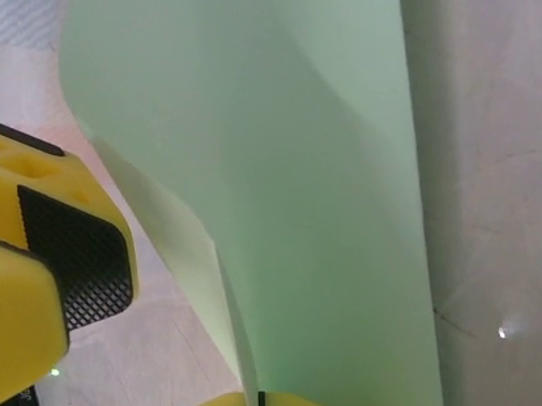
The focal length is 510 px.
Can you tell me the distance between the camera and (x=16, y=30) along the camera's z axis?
1.004 ft

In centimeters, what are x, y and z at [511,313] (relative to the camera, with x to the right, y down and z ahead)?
(3.0, 1.4, 6.4)

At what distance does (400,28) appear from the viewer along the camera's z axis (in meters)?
0.076

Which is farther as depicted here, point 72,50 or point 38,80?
point 38,80

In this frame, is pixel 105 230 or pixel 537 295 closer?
pixel 537 295

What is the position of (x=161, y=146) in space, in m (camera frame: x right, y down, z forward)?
(-0.031, -0.016, 0.145)

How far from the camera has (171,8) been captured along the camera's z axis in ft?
0.444

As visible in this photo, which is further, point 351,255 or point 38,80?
point 38,80

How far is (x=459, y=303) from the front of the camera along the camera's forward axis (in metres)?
0.070

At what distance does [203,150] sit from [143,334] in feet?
0.236

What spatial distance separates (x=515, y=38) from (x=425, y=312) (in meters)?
0.038

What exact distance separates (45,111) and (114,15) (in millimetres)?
111

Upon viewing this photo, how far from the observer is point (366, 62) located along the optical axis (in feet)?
0.269

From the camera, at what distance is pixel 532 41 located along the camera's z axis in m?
0.061

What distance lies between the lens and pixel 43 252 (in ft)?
0.297

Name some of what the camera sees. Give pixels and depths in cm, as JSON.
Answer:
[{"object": "sheet", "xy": [297, 174], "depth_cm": 9.7}]

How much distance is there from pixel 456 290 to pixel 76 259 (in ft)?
0.206

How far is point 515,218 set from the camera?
0.064 m
